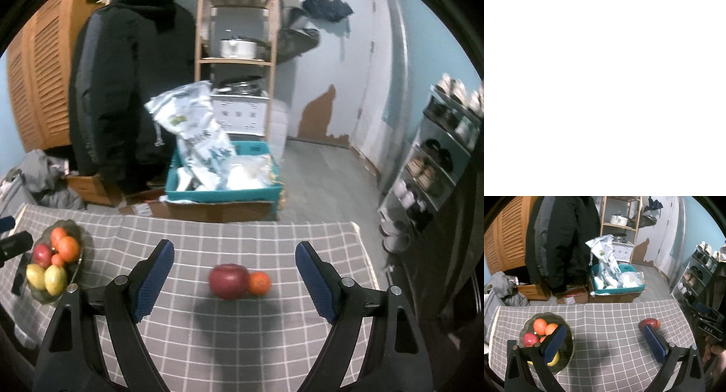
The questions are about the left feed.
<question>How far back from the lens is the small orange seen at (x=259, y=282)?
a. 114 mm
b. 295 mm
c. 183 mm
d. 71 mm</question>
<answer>b</answer>
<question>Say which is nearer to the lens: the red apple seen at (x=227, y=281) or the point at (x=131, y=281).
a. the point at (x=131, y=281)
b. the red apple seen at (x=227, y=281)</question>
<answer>a</answer>
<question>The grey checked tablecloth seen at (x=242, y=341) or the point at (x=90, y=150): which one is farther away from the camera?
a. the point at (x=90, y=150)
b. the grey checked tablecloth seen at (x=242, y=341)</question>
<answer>a</answer>
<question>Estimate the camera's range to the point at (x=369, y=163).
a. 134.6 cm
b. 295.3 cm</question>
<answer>a</answer>
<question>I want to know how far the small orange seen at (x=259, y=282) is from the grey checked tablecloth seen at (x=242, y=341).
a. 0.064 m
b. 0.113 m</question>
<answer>b</answer>
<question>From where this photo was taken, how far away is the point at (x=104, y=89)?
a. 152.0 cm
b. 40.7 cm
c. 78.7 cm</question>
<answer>b</answer>
